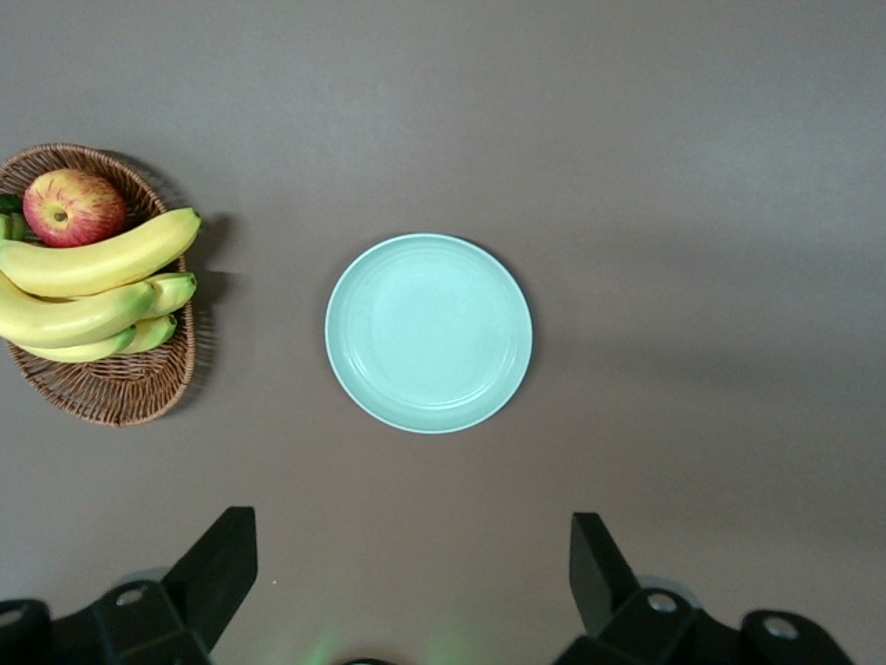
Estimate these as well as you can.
Compute the distance along the gripper's forward axis from the finger tips to the mint-green plate at pixel x=429, y=324. Give it in millimeters. Number only.
372
Sighting down the gripper, is the mint-green plate at pixel x=429, y=324 within 30 mm of that line? Return a boolean.
False
